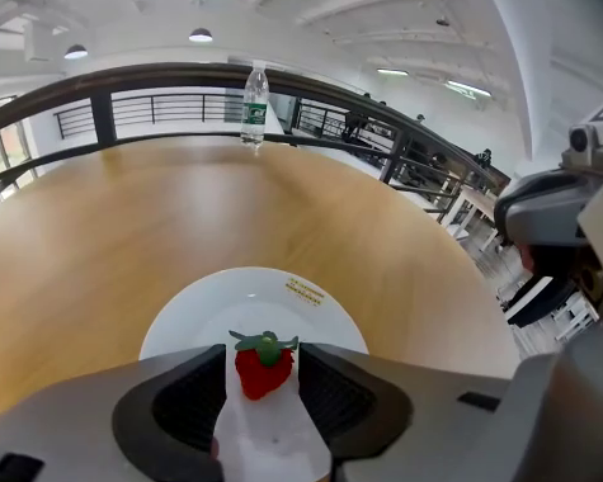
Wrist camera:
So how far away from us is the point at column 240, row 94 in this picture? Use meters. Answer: It's 4.808 m away.
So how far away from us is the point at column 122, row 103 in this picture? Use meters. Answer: It's 3.095 m away.
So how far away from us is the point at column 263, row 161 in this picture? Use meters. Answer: It's 0.422 m away.
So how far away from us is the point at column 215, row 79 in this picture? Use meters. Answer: It's 0.455 m away.
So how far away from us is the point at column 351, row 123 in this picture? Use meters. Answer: It's 4.473 m away.
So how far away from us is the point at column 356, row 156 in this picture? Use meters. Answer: It's 4.631 m away.
